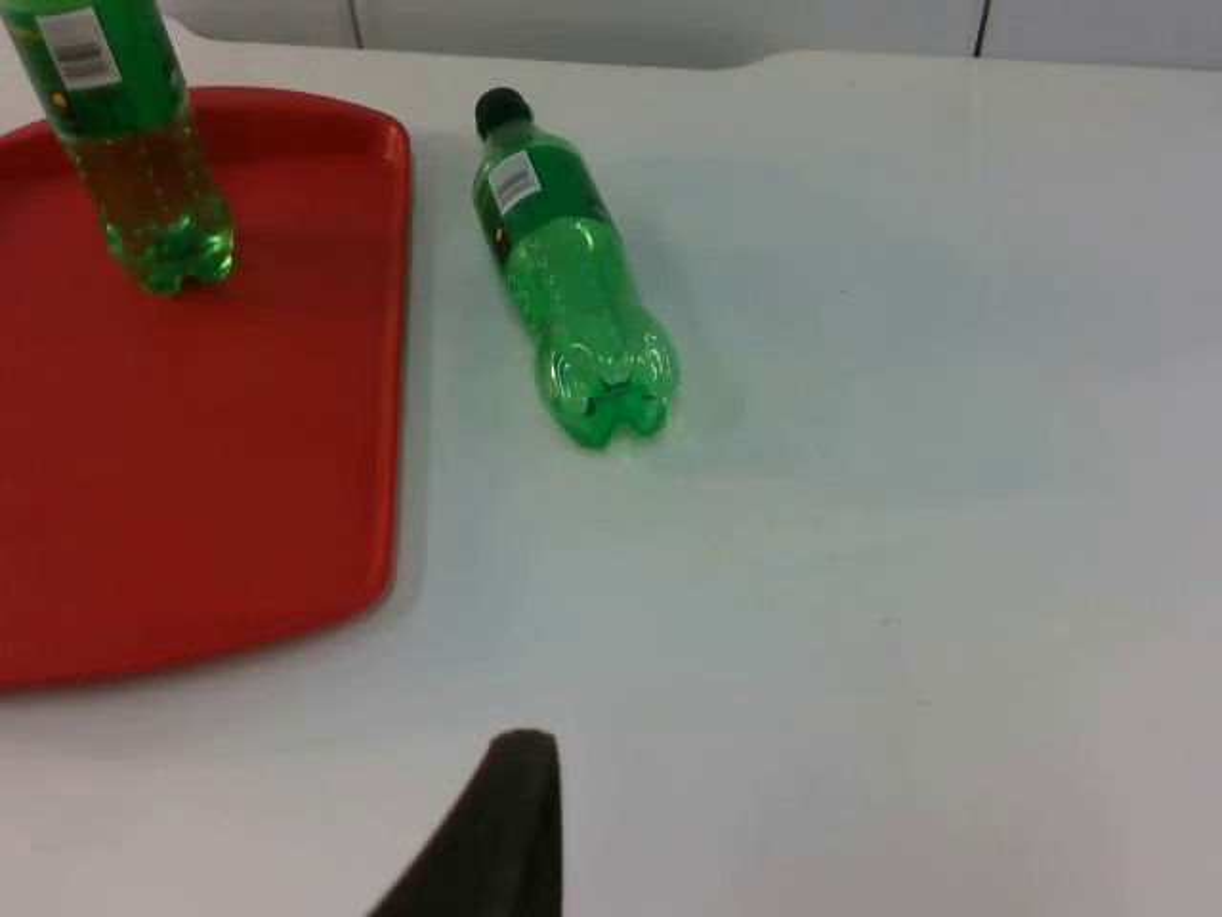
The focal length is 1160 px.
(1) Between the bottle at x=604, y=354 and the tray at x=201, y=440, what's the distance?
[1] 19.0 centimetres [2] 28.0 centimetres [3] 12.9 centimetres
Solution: [1] 19.0 centimetres
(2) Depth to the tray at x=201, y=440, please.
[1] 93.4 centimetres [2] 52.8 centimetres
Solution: [2] 52.8 centimetres
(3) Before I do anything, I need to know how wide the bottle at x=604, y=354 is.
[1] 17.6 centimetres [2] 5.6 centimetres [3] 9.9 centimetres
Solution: [2] 5.6 centimetres
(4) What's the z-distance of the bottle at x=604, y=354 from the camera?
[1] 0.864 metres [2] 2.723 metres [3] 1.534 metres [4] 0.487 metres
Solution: [4] 0.487 metres
